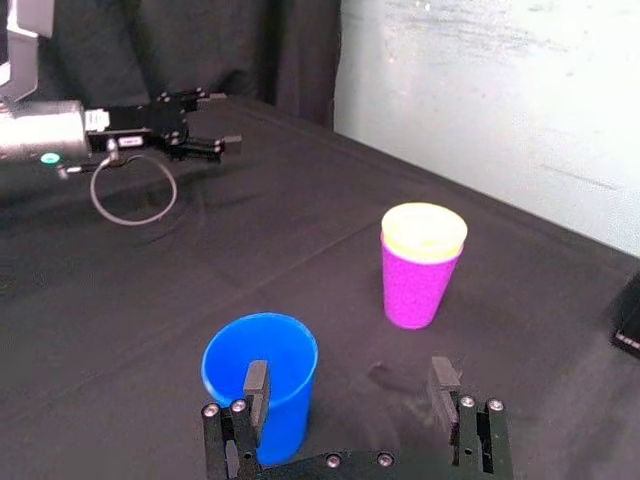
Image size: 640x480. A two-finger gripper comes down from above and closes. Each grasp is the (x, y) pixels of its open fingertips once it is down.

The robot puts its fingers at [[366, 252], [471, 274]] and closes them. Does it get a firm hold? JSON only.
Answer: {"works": true}

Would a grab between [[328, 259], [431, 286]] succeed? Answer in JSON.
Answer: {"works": false, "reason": "finger_hits_object"}

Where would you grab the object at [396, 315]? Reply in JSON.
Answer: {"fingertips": [[367, 247], [472, 266]]}

